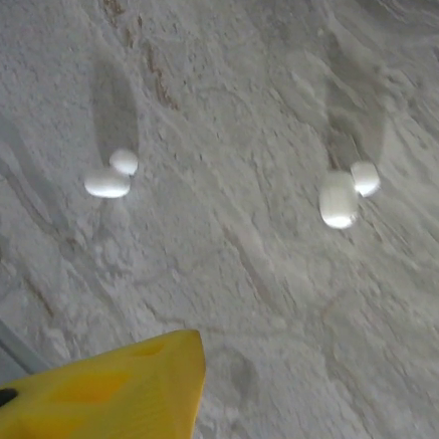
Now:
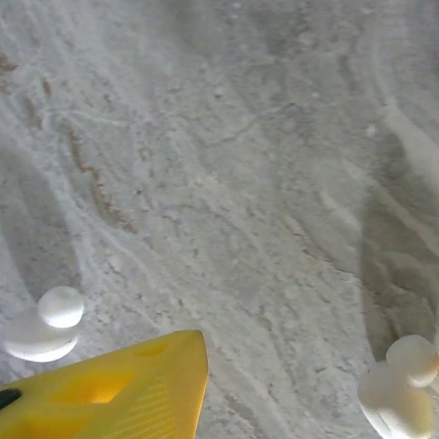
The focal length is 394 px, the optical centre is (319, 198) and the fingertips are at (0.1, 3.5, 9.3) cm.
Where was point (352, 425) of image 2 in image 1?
[305, 241]
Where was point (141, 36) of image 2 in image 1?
out of view
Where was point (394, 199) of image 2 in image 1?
[332, 72]
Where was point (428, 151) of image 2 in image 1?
[351, 42]
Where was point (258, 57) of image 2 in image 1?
out of view
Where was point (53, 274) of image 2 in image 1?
[120, 146]
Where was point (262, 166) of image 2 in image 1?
[259, 59]
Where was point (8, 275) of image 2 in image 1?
[90, 150]
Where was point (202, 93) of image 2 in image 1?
[229, 18]
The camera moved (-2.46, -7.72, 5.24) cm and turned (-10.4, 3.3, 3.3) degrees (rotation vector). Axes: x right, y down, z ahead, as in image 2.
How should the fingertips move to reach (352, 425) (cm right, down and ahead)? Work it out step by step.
In image 1: (305, 241)
Lens distortion: small
Without the rotation = (305, 241) rotated by (10.4, -3.3, -3.3) degrees = (283, 171)
Shift in y = 171 - 425 = -254 px
Pixels from centre = 171 - 198 = -27 px
Depth = (focal length · move down - pixels from centre · move ahead) / shift = (394 · (-7.72) - (-27) · 5.24) / (-254) = (-3041.68 - (-141.48)) / (-254) = -2900.2 / (-254) = 11.4 cm
Right of the camera = (x - centre x) · depth / focal length = (352 - 319) · 11.4 / 394 = 1.0 cm
Down from the camera = (y - centre y) · depth / focal length = (425 - 198) · 11.4 / 394 = 6.6 cm
From the fingertips = (right, down, depth) - fingertips = (1.0, 6.6, 11.4) - (0.1, 3.5, 9.3) = (0.9, 3.1, 2.1) cm
Would closing now pinch that exact spot? no
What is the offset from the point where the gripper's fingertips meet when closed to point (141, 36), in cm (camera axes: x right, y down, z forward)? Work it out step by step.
In image 1: out of view, so can't triangulate
Depth ≈ 9.5 cm
Right of the camera = (x - centre x) · depth / focal length = (141 - 319) · 9.5 / 394 = -4.3 cm
Down from the camera = (y - centre y) · depth / focal length = (36 - 198) · 9.5 / 394 = -3.9 cm
From the fingertips = (right, down, depth) - fingertips = (-4.3, -3.9, 9.5) - (0.1, 3.5, 9.3) = (-4.4, -7.4, 0.2) cm
Would closing now pinch that exact spot? no
